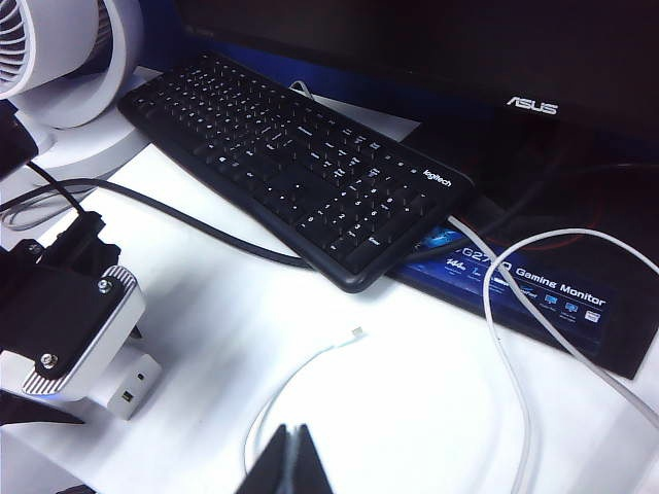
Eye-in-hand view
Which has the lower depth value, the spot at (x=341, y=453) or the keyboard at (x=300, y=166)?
The spot at (x=341, y=453) is closer to the camera.

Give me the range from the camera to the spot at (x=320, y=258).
It's 38.1 centimetres away.

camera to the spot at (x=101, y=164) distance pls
Looks like 56.9 centimetres.

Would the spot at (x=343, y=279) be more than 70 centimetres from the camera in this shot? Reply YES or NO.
NO

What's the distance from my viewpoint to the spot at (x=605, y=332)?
It's 33.3 centimetres away.

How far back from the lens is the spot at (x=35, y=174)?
It's about 56.8 centimetres away.

